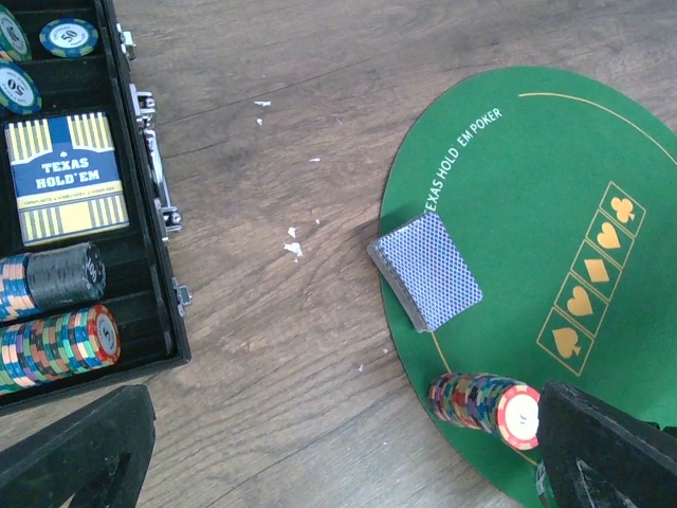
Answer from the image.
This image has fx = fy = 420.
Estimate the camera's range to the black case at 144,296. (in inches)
Maybe 11.4 inches.

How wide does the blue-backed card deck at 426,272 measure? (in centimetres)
Roughly 6.6 centimetres.

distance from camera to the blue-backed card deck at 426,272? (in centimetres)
34.5 centimetres, roughly.

